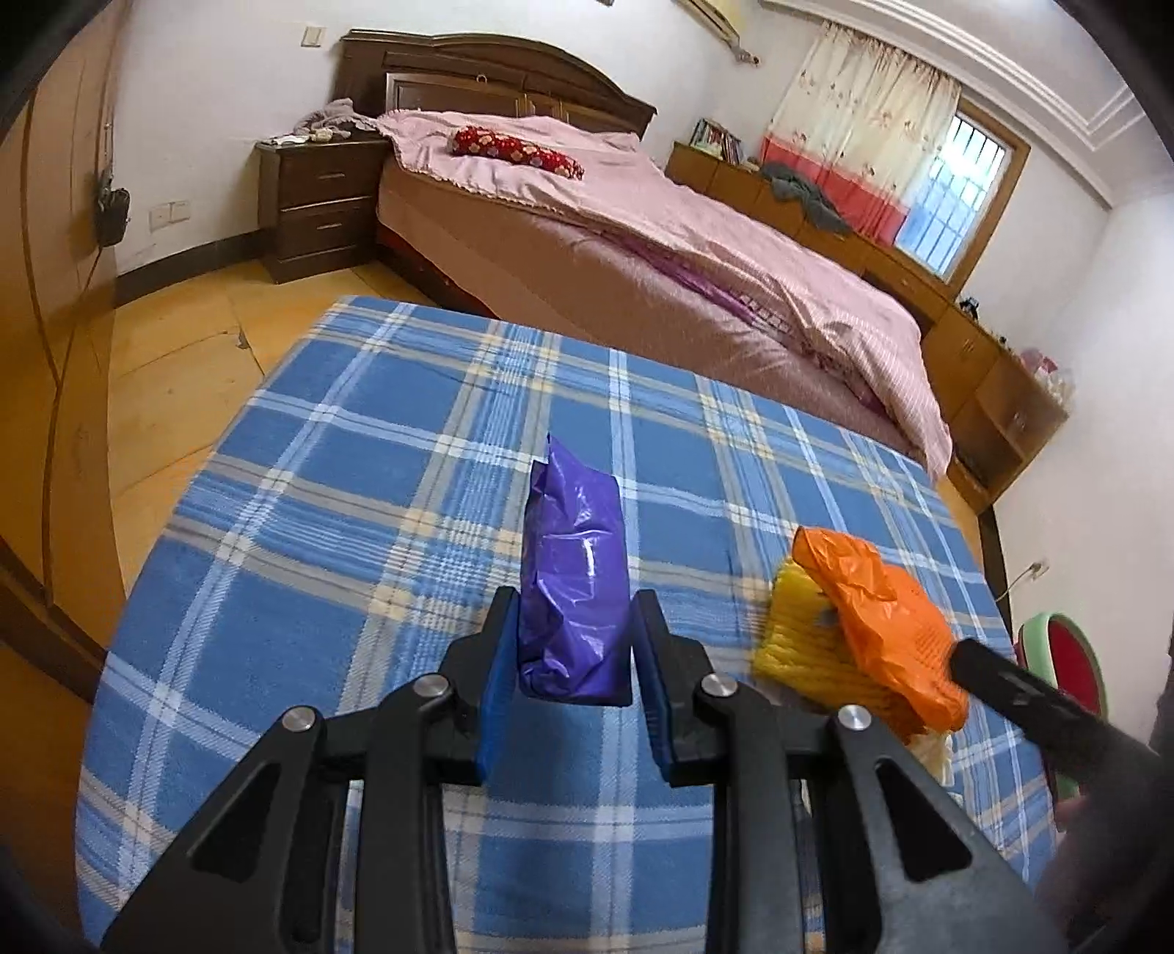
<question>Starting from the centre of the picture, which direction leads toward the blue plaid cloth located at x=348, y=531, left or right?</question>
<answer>left</answer>
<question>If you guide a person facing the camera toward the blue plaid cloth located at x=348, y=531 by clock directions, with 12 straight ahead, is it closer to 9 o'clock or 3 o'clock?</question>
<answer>3 o'clock</answer>
